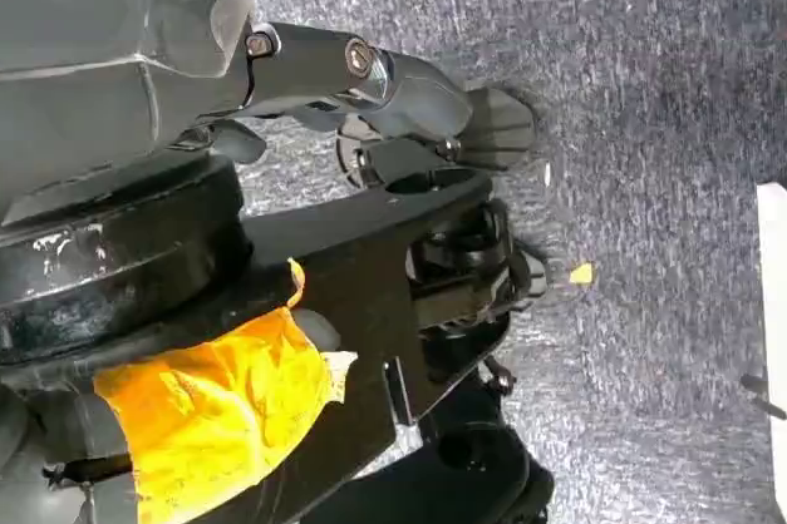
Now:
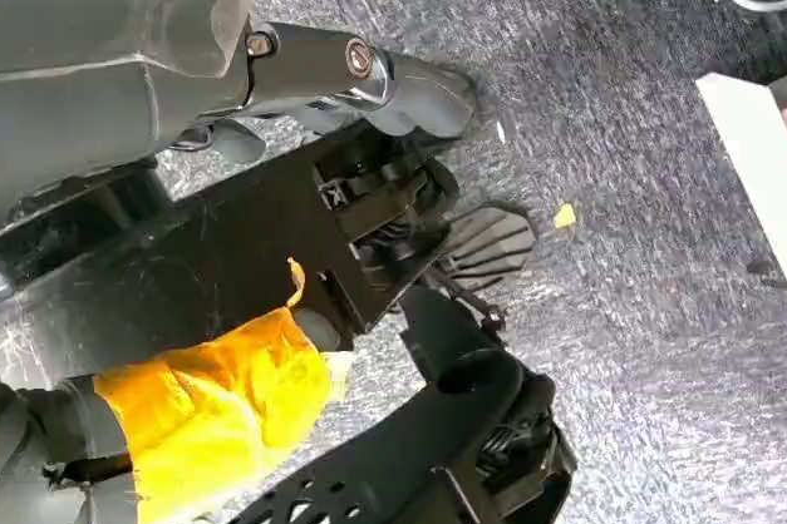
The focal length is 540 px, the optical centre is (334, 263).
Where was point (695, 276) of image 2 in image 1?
[685, 366]
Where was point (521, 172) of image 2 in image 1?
[554, 219]
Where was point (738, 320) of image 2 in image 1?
[710, 416]
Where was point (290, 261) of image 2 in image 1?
moved
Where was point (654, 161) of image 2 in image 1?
[687, 249]
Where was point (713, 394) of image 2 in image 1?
[661, 473]
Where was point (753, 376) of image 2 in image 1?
[704, 469]
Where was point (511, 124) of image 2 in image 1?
[560, 170]
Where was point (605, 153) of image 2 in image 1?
[643, 227]
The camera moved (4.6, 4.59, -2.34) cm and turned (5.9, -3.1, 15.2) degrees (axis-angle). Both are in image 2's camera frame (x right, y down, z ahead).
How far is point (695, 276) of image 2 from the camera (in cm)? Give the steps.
Match in image 1: (685, 366)
Lens distortion: small
Corrected for the turn = (685, 366) rotated by (-5.9, 3.1, -15.2) degrees = (758, 323)
Shift in x = 758 - 695 = 63 px
Pixels from centre = 758 - 334 = 424 px
Depth = (focal length · move right - pixels from centre · move ahead) / shift = (540 · 4.6 - 424 · (-2.34)) / 63 = (2484 - (-992.16)) / 63 = 3476.16 / 63 = 55.2 cm
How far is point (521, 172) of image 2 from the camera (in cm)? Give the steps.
Match in image 1: (554, 219)
Lens distortion: small
Corrected for the turn = (554, 219) rotated by (-5.9, 3.1, -15.2) degrees = (574, 213)
Shift in x = 574 - 521 = 53 px
Pixels from centre = 574 - 334 = 240 px
Depth = (focal length · move right - pixels from centre · move ahead) / shift = (540 · 4.6 - 240 · (-2.34)) / 53 = (2484 - (-561.6)) / 53 = 3045.6 / 53 = 57.5 cm
